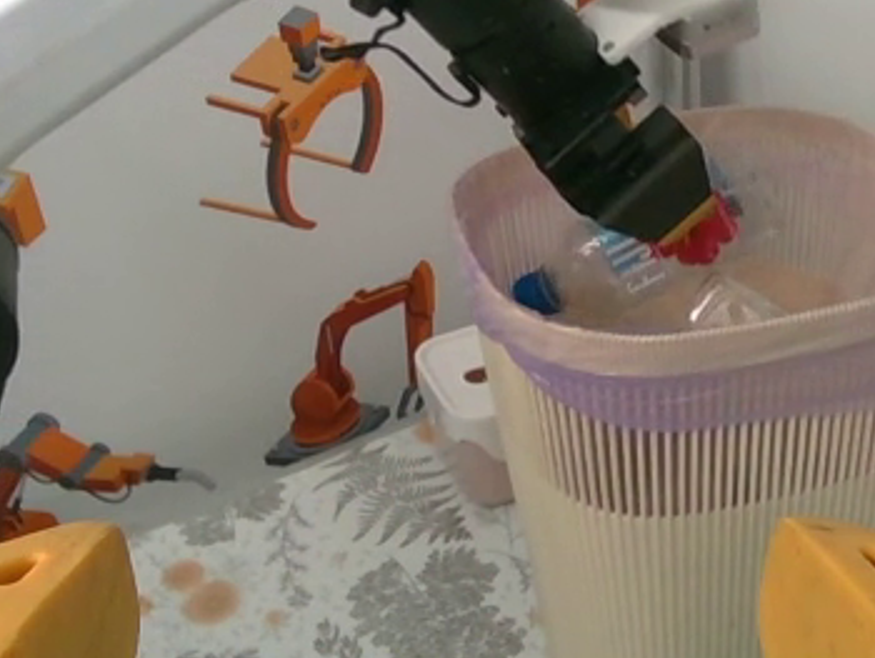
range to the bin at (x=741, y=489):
438 mm
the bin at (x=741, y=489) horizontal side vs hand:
right
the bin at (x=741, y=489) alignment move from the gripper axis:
right by 132 mm and down by 233 mm
